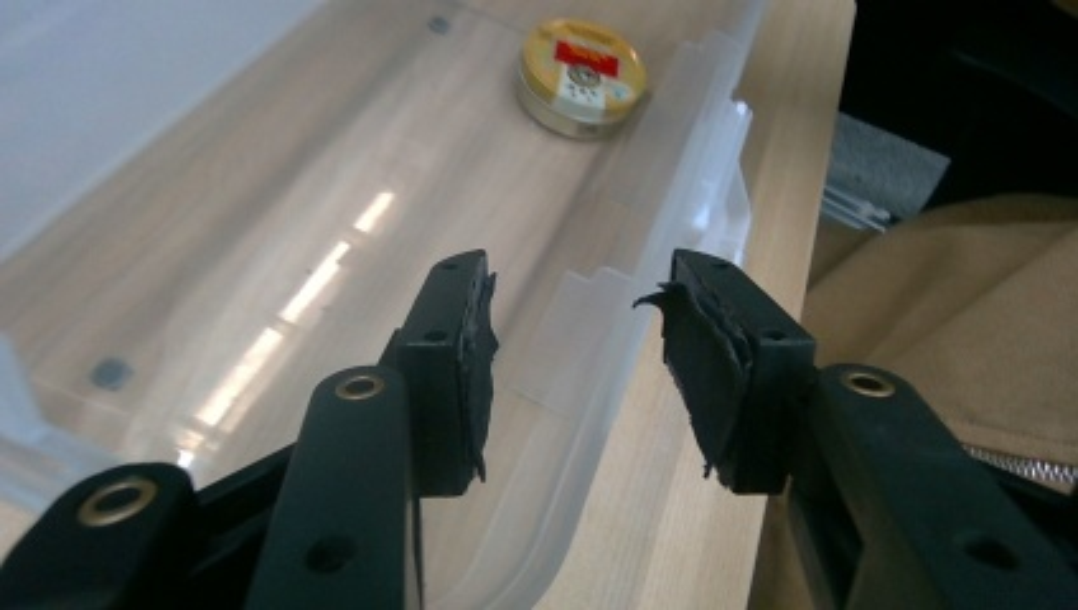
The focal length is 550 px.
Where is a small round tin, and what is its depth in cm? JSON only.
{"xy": [580, 74], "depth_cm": 29.1}
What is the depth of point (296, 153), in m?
0.261
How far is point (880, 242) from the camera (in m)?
0.316
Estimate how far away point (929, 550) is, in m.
0.050
